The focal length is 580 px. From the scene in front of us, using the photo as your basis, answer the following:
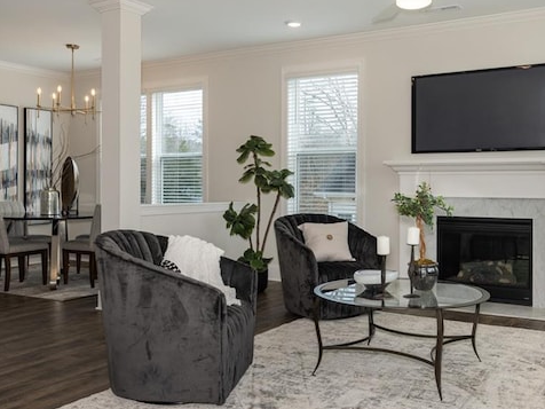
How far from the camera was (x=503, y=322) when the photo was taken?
467 cm

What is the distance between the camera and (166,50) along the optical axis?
7.01 metres

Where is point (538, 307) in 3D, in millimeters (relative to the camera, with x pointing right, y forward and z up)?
(2411, 5134, -935)

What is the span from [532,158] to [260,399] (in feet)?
11.5

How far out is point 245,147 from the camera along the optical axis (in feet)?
20.0

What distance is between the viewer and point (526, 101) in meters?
5.14

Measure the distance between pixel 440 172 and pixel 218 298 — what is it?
132 inches

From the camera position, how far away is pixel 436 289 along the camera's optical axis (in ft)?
12.0

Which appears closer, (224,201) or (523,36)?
(523,36)

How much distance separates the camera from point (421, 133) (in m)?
5.70

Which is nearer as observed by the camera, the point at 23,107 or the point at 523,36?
the point at 523,36

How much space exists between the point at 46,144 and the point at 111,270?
19.3 feet

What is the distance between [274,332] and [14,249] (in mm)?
3310

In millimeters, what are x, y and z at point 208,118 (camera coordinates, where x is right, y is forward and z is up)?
(-780, 7202, 1060)

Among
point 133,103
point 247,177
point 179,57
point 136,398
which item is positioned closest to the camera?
point 136,398

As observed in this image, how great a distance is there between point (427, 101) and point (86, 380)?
13.1 feet

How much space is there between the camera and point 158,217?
5.61 meters

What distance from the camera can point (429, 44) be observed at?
5657 mm

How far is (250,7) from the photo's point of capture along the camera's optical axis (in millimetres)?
5174

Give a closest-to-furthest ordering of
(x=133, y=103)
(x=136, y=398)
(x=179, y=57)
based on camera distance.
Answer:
(x=136, y=398), (x=133, y=103), (x=179, y=57)

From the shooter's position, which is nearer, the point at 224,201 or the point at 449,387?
the point at 449,387

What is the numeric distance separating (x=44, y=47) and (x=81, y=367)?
14.9ft

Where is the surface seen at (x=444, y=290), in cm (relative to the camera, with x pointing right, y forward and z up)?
(109, 361, -54)
